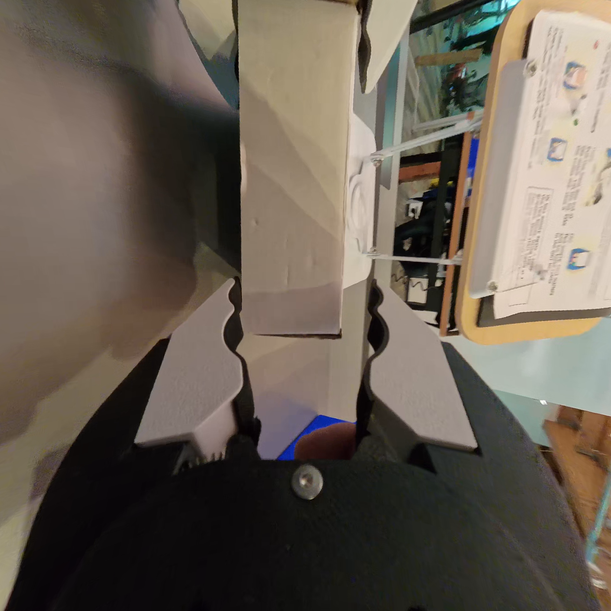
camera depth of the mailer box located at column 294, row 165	4.7 in.
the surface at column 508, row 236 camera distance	10.5 in.
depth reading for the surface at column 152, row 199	5.5 in.
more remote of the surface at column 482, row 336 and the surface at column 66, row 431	The surface at column 482, row 336.
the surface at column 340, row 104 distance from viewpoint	4.6 in.
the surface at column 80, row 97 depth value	4.4 in.
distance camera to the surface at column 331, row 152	4.7 in.
